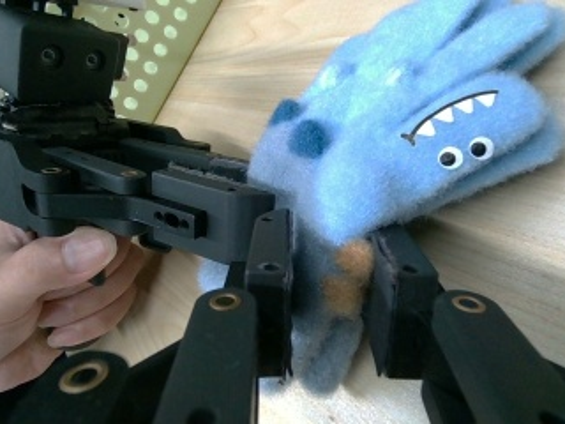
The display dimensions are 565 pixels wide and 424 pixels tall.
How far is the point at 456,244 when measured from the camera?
0.351 feet

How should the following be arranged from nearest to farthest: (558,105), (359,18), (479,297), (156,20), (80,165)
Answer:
(479,297) < (558,105) < (80,165) < (359,18) < (156,20)

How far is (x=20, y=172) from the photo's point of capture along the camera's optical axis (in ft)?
0.398

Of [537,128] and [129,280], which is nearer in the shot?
[537,128]

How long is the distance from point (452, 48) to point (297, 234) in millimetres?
59

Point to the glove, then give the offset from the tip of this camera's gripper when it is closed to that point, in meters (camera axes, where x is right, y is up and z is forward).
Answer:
[405,113], offset (0.019, 0.029, -0.023)

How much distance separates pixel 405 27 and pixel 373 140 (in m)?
0.040

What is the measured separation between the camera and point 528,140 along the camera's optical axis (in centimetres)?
7.9

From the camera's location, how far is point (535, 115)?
0.077 metres

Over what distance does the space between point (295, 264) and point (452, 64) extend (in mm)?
60

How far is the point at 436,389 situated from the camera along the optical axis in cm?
6.6

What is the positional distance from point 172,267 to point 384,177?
0.491ft

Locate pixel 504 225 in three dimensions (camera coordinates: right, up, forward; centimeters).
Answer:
(5.8, -0.4, 10.0)

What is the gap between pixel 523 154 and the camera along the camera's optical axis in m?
0.080

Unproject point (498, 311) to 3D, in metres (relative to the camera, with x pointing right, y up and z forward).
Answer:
(0.036, -0.016, 0.063)

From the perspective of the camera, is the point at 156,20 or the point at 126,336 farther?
the point at 156,20

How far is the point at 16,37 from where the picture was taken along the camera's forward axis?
0.137m

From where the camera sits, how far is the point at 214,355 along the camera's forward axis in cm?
5.2
